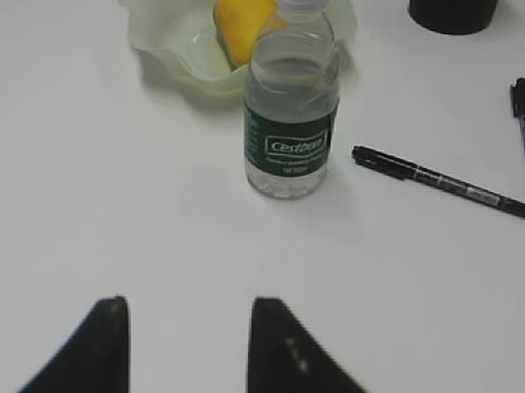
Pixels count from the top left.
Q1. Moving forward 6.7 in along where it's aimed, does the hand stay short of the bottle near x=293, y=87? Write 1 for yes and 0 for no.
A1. 1

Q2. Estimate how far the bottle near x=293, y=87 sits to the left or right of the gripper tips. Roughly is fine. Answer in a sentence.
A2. Relative to the jaws, the side-to-side position of the bottle near x=293, y=87 is 7 cm to the right.

